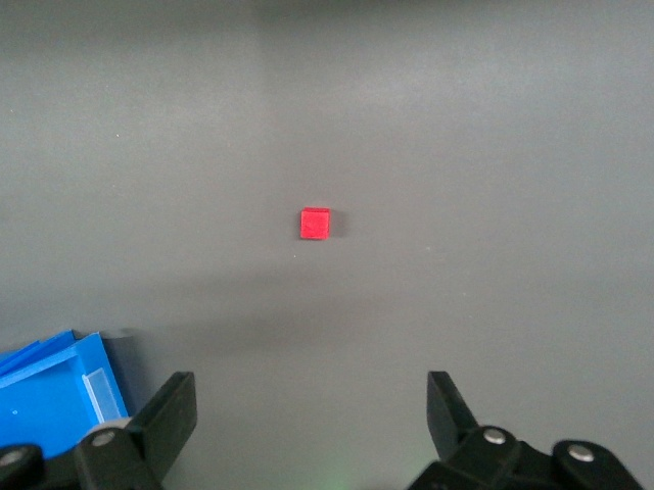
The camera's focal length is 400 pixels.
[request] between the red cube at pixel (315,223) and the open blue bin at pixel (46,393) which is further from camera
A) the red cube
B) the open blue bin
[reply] B)
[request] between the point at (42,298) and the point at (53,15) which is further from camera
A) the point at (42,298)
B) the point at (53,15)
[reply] A)
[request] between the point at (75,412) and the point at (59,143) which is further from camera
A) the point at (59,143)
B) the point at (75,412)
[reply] B)
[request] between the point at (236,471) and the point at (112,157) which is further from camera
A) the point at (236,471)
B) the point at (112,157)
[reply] A)
